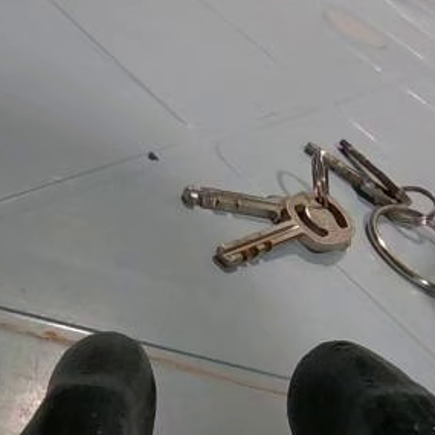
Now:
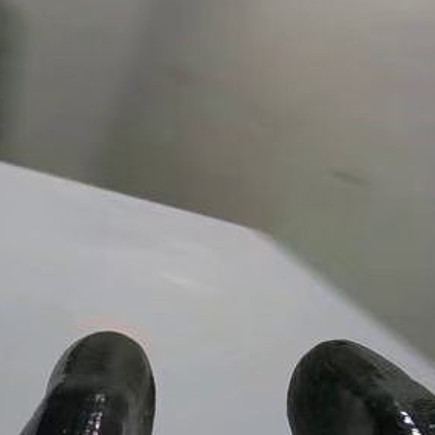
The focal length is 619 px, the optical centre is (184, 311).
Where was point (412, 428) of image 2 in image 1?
on the gripper
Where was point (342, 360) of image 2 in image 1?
on the gripper
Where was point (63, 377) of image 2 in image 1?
on the gripper
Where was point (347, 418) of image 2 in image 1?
on the gripper
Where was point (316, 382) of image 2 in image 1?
on the gripper
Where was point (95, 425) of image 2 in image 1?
on the gripper
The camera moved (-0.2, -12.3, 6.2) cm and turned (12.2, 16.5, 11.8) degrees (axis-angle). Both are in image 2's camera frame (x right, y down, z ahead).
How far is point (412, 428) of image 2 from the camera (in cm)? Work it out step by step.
In image 1: it moves with the camera, so can't triangulate
Depth by eye ≈ 7.1 cm
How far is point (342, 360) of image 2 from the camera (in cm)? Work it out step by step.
In image 1: it moves with the camera, so can't triangulate
Depth by eye ≈ 9.1 cm
